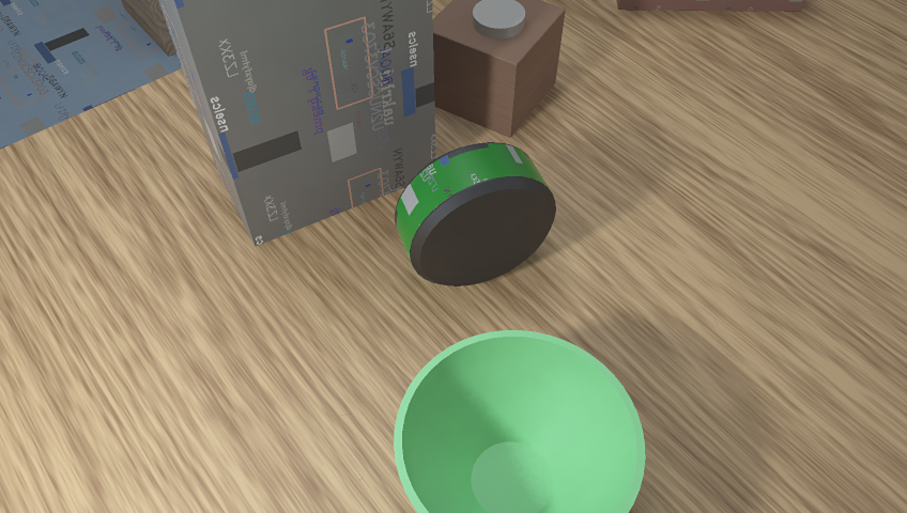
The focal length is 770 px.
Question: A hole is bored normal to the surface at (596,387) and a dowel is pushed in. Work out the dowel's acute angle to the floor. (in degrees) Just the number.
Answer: 22

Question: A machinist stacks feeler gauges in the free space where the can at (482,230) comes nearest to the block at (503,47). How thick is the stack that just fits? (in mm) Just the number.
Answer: 76

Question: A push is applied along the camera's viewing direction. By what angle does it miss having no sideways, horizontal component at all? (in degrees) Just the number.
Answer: 37

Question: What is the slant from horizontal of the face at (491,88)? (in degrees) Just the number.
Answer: 90

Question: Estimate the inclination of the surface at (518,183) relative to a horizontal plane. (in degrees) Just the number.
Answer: 49

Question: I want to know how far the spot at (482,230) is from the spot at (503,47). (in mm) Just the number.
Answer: 142

